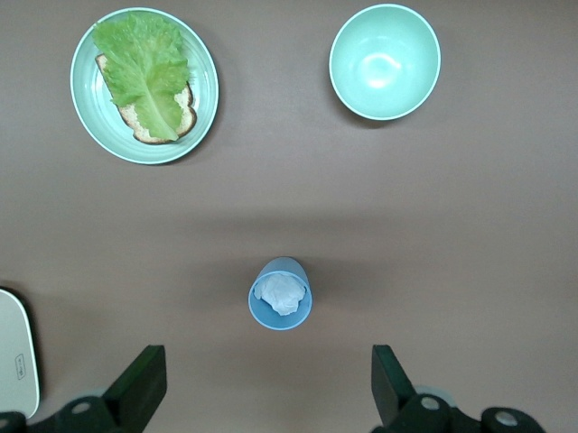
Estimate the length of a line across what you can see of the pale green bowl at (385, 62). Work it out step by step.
Real span ≈ 13.6 cm
Edges: (329, 62), (441, 62)
Apparent span = 441 − 329 = 112 px
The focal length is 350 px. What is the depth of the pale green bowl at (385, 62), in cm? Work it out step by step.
Distance = focal length × real span ÷ apparent span = 350 × 13.6 ÷ 112 = 42.5 cm
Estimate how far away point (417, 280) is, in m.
0.530
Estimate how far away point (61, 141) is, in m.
0.504
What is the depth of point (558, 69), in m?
0.467
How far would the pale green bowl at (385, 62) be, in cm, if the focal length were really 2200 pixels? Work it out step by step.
Distance = focal length × real span ÷ apparent span = 2200 × 13.6 ÷ 112 = 267.1 cm
